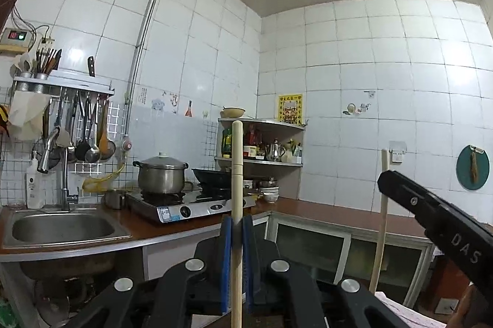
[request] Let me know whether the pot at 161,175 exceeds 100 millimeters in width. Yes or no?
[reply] Yes.
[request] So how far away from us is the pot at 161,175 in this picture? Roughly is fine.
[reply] 104 centimeters.
